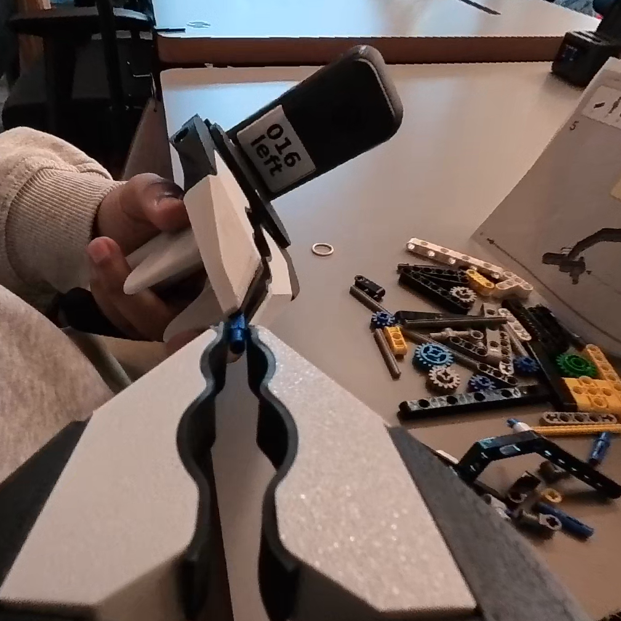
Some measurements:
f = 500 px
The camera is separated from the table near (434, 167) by 53.5 cm.
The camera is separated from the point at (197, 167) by 20.0 cm.
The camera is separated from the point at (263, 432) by 10.9 cm.
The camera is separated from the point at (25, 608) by 5.4 cm.
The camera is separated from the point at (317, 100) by 26.9 cm.
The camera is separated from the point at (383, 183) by 49.9 cm.
